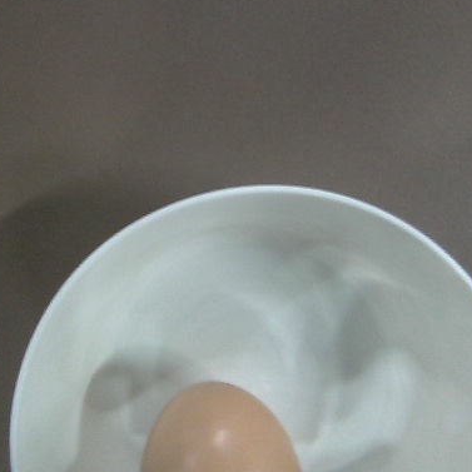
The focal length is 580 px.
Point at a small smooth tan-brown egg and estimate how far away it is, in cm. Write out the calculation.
Pixel: (214, 441)
Opposite edges: (149, 436), (288, 436)
Size in pixels = 288 − 149 = 139 px
Physical size ≈ 3.6 cm
Depth = focal length × physical size / size in pixels = 580 × 3.6 / 139 = 15.0 cm
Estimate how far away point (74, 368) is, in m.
0.166
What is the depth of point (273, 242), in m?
0.174
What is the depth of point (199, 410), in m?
0.149
